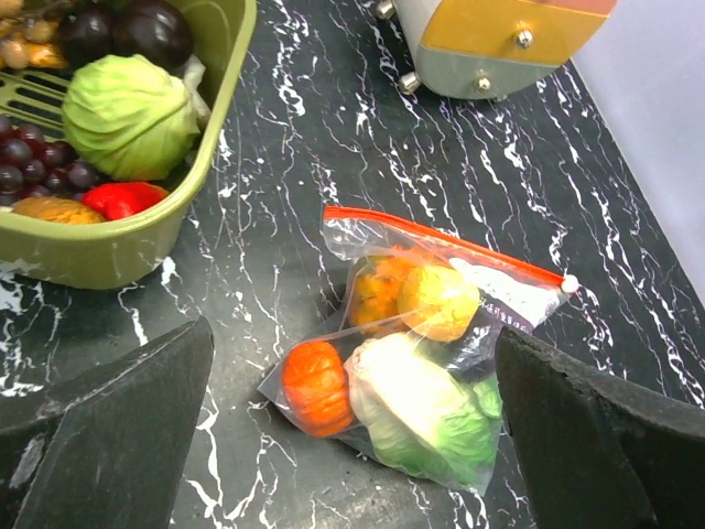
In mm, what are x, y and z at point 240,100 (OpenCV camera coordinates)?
(-124, -182, 531)

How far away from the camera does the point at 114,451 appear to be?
0.090 meters

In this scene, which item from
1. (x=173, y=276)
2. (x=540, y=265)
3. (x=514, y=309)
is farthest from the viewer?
(x=540, y=265)

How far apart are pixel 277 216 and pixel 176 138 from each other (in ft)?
0.463

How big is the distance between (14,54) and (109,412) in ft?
1.455

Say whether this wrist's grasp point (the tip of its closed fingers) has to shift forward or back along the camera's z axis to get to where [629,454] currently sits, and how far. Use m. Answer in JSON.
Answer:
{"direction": "back", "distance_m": 0.077}

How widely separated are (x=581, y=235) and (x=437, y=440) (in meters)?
0.423

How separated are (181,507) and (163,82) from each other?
0.332 metres

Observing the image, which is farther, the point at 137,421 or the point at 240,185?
the point at 240,185

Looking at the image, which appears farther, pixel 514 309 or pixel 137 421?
pixel 514 309

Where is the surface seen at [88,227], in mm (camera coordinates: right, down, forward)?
(-143, -20, 258)

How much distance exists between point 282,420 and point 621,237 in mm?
560

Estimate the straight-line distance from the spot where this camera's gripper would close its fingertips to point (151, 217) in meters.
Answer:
0.175

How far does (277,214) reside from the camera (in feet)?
1.625

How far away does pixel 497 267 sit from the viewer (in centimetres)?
43.5

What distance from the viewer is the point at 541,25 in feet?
1.767

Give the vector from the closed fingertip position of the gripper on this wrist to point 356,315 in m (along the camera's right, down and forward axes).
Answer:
(0.004, 0.025, 0.268)

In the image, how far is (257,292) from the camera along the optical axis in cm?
45.7

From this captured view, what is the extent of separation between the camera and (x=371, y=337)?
0.374 metres

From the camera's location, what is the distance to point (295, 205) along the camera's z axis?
19.98 inches

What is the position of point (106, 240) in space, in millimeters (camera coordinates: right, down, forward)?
(-137, -13, 265)

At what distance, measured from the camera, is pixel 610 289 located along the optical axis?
64.2 centimetres

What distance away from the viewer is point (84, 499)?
0.081 meters

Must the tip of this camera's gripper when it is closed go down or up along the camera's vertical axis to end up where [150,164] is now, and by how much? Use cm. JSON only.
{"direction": "up", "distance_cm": 9.9}

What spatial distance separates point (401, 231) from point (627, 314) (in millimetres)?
404

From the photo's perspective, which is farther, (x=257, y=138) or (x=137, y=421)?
(x=257, y=138)

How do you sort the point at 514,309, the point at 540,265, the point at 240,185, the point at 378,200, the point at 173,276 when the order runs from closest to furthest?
the point at 514,309 < the point at 173,276 < the point at 240,185 < the point at 378,200 < the point at 540,265
